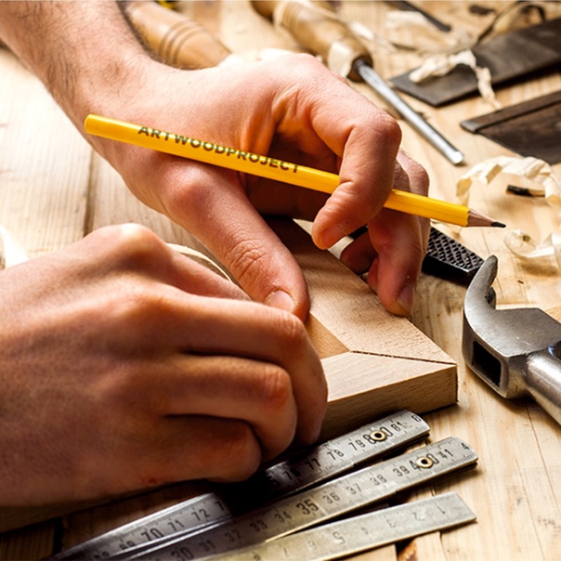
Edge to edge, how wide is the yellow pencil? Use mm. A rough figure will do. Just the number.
7
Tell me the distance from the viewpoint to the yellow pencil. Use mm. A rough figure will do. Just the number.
472
